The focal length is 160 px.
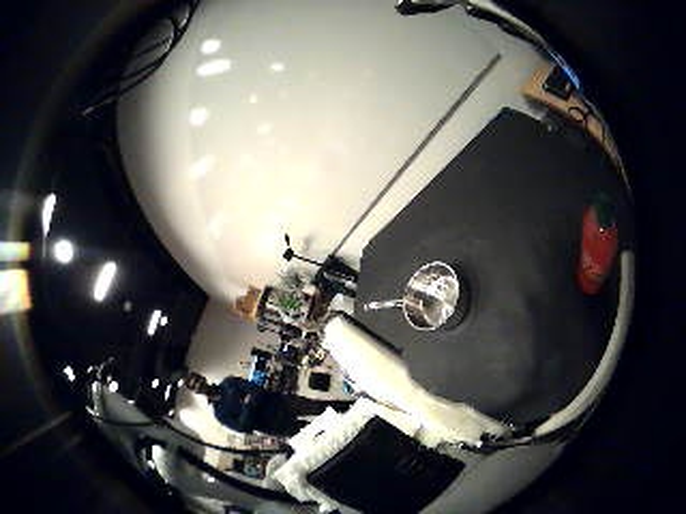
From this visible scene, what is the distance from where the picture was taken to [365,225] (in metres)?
1.102

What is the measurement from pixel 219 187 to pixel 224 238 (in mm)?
763

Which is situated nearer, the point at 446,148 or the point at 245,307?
the point at 446,148

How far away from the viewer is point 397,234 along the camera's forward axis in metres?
0.851

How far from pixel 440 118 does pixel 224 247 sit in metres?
2.335

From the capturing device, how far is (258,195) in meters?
1.084

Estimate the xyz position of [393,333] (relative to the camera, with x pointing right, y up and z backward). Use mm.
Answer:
(191, -290, -558)

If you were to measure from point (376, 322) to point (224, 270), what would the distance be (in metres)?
2.772

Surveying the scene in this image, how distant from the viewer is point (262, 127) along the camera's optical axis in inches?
27.37

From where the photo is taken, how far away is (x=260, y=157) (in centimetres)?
84.4

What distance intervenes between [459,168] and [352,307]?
3.996ft

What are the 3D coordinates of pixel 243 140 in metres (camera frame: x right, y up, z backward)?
(-0.580, 0.676, -0.762)

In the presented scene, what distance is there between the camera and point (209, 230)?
5.201 ft

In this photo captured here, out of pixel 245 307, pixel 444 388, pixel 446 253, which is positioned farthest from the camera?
pixel 245 307

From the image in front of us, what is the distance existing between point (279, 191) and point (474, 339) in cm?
119.7

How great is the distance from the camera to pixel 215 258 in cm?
213.5

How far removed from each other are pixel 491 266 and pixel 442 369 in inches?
11.30

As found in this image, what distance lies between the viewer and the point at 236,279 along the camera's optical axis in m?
2.579

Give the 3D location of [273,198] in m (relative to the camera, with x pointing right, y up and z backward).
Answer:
(-0.475, 0.393, -1.075)

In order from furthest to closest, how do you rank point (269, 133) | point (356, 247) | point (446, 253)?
point (356, 247), point (269, 133), point (446, 253)

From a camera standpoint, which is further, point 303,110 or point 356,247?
point 356,247

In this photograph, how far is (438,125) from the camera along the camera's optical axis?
534 mm

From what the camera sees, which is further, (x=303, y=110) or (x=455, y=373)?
(x=303, y=110)
